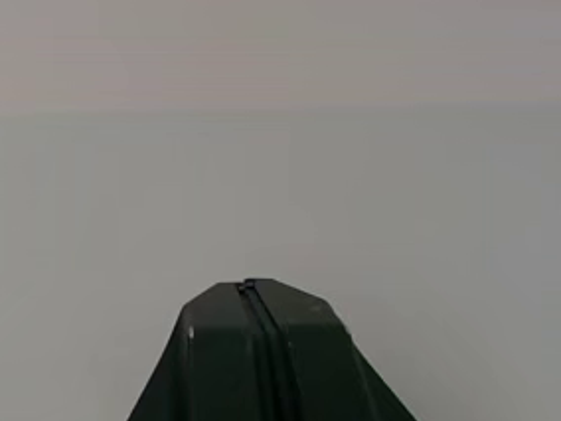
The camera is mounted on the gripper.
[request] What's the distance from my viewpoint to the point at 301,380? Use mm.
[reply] Its depth is about 70 mm.
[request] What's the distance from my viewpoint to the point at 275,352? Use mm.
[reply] Its depth is about 73 mm.
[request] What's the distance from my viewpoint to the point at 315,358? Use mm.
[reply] Its depth is about 72 mm.
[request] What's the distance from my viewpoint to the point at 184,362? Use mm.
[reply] Its depth is about 71 mm.
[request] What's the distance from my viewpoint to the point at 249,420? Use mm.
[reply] Its depth is about 66 mm.
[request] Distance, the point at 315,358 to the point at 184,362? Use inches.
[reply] Looks like 0.5 in.
